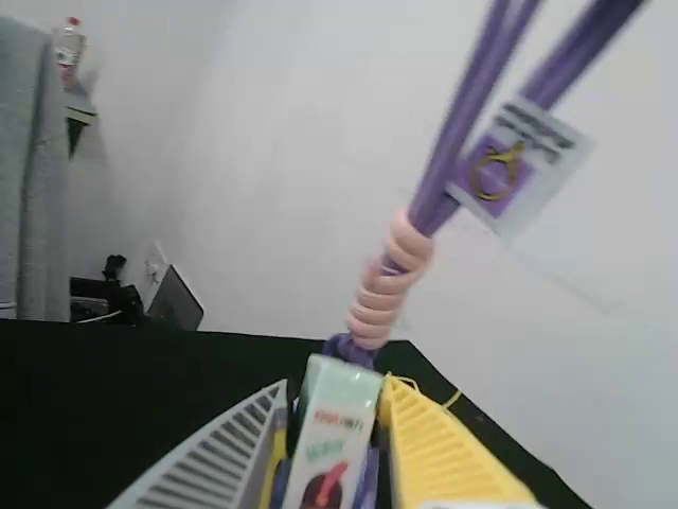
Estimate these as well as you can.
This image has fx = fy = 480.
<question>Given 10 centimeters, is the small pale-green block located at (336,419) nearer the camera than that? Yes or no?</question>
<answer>no</answer>
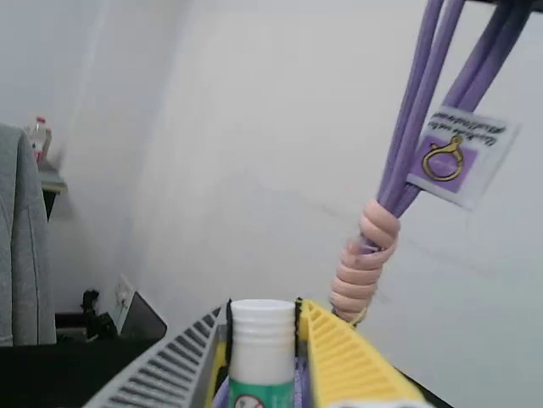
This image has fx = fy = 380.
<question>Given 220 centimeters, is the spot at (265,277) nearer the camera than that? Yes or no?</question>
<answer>yes</answer>
